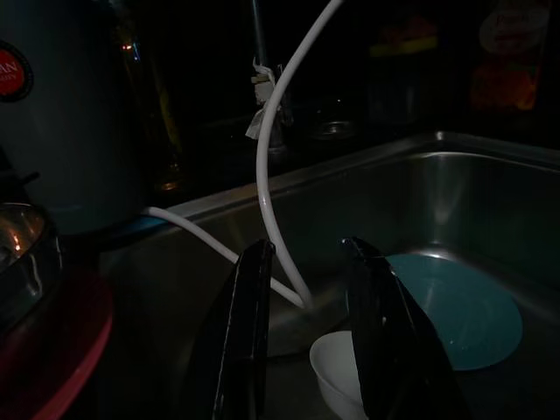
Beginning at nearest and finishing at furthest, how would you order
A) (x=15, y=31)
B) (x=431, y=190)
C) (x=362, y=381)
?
1. (x=362, y=381)
2. (x=15, y=31)
3. (x=431, y=190)

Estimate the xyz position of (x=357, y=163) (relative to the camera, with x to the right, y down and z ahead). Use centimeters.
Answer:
(10.5, -6.0, 50.5)

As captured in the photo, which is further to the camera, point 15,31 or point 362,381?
point 15,31

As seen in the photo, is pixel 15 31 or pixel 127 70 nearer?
pixel 15 31

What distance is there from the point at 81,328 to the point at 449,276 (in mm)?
492

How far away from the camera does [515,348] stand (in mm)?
423

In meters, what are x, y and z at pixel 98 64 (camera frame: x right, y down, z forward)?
(-0.169, -0.132, 0.339)

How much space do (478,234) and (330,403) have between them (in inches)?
13.05

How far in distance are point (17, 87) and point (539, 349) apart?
586 millimetres

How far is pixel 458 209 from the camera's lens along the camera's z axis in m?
0.535

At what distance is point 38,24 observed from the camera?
0.292 meters

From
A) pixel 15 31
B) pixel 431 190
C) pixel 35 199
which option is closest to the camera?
pixel 15 31

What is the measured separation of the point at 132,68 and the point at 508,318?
532 millimetres

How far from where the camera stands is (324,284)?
524 millimetres

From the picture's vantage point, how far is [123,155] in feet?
1.222

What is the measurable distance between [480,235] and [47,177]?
0.540 m

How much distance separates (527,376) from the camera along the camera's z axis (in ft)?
1.291

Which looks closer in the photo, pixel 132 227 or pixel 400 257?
pixel 132 227

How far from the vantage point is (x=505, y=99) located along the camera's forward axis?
21.05 inches

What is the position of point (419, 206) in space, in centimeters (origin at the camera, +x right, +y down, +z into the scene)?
(21.0, -0.1, 55.4)

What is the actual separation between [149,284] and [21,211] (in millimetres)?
197

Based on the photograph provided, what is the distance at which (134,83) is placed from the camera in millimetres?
394

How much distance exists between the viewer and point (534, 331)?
439 mm
